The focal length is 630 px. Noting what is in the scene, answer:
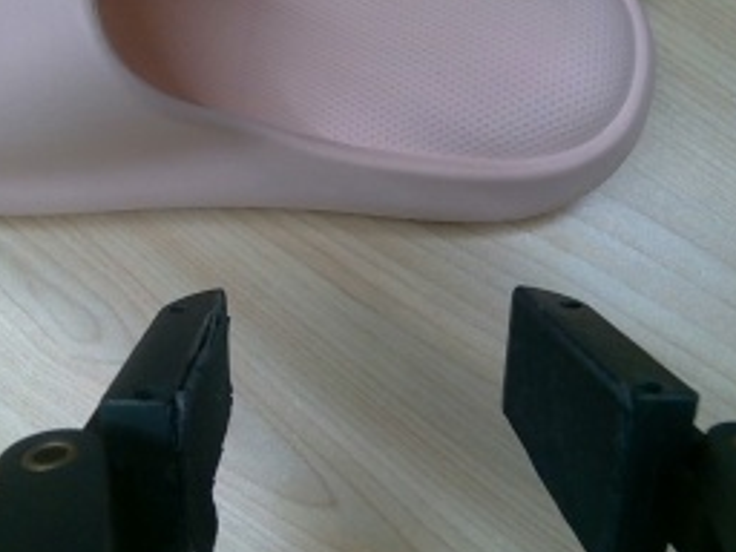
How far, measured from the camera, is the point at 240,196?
18.5 centimetres

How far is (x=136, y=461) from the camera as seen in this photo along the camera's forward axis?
0.221ft

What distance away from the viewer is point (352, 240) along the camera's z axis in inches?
7.89

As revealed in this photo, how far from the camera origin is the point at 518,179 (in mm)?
180

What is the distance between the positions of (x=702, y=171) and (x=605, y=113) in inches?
1.95

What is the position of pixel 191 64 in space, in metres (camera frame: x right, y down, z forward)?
(-0.053, -0.063, 0.183)

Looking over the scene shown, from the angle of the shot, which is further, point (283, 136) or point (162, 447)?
point (283, 136)

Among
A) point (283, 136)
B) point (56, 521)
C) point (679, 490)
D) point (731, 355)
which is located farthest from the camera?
point (731, 355)

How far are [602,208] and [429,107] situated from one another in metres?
0.067

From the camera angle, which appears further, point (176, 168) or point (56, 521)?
point (176, 168)

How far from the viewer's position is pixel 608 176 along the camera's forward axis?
191 mm

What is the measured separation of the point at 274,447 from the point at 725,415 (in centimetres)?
13.5

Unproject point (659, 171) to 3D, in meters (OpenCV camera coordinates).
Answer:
(0.092, -0.033, 0.207)

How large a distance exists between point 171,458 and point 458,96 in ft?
0.462

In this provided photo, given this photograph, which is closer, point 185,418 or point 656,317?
point 185,418

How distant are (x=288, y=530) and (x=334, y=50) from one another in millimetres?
143

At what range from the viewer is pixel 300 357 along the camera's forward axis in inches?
7.60

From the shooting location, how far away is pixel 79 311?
194 mm

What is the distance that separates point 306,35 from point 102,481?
15.6cm

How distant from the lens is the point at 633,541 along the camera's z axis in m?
0.078

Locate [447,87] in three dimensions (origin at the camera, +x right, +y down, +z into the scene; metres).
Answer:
(0.022, -0.053, 0.180)

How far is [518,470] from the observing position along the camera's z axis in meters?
0.189

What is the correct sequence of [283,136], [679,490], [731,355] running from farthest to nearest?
[731,355], [283,136], [679,490]
